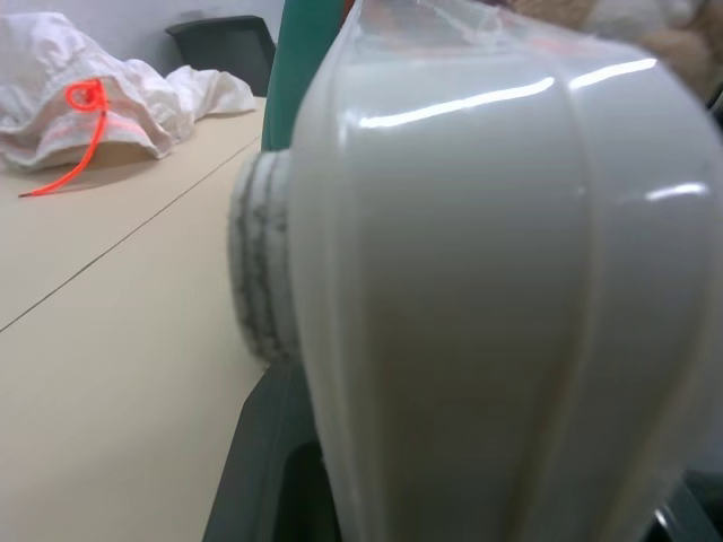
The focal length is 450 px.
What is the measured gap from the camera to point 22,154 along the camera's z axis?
458 millimetres

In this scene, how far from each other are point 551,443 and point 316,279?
3.4cm

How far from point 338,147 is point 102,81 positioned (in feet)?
1.58

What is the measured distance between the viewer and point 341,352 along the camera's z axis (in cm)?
5.1

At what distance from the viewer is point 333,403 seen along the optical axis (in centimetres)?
5.2

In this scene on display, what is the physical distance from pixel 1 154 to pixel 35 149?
0.105 ft

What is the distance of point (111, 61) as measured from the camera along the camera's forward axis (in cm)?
43.4

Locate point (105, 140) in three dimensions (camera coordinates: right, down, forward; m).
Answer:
(-0.253, -0.131, 0.436)

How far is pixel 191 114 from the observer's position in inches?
20.31

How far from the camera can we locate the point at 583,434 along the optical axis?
53 mm

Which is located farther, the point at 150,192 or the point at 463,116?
the point at 150,192

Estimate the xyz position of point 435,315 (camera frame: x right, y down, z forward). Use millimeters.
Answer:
(8, 5, 49)

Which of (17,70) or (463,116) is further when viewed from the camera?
(17,70)

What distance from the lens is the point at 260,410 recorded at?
63mm

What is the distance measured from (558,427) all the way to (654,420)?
1.3cm

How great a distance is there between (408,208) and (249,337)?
0.03m

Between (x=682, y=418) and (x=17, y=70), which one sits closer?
(x=682, y=418)

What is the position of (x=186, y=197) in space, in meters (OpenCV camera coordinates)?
(-0.159, -0.069, 0.406)

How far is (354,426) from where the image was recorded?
51 mm

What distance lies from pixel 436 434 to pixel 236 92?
639 millimetres

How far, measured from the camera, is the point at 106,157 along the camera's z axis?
18.03 inches
